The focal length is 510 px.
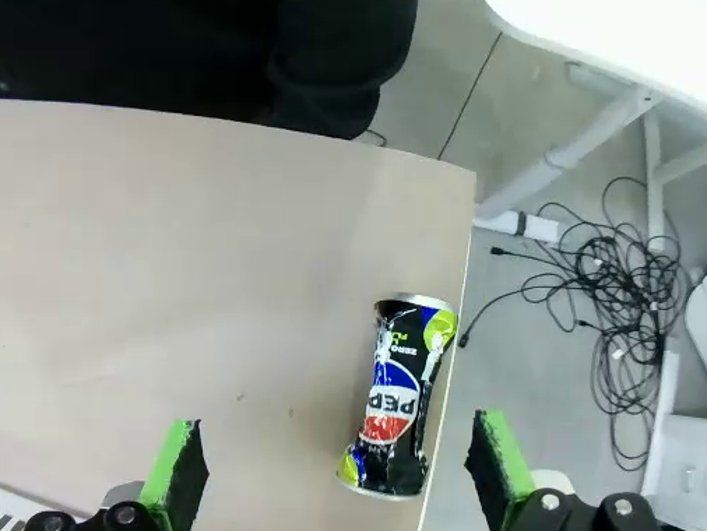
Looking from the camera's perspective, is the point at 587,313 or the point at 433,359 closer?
the point at 433,359

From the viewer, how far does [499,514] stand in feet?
0.347

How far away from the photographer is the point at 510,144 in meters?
1.309

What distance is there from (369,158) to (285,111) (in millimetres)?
75

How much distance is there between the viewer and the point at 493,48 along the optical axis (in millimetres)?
1360

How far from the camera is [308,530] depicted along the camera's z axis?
0.290 metres

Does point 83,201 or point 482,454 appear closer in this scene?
point 482,454

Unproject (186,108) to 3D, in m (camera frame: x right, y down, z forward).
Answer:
(-0.129, -0.124, 0.367)

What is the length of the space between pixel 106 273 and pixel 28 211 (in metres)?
0.082

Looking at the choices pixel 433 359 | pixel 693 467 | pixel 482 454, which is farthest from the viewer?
pixel 693 467

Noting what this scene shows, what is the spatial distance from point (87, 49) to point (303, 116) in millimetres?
164

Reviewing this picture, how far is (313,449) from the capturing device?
0.985 feet

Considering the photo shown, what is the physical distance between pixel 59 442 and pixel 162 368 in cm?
9.4

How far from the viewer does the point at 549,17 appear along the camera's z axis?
1.274 ft

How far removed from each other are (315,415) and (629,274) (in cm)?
127.2

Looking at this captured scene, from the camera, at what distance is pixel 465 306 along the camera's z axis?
3.985 feet

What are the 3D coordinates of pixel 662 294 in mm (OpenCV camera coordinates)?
(909, 76, 1282)

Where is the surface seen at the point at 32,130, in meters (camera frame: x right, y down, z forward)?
(-0.241, -0.105, 0.318)

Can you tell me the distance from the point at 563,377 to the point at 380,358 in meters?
1.107

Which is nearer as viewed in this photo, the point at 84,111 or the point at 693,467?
the point at 84,111

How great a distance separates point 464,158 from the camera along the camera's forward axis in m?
1.285

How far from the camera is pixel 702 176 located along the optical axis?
1.385 metres

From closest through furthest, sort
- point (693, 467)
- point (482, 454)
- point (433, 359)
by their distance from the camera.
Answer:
1. point (482, 454)
2. point (433, 359)
3. point (693, 467)
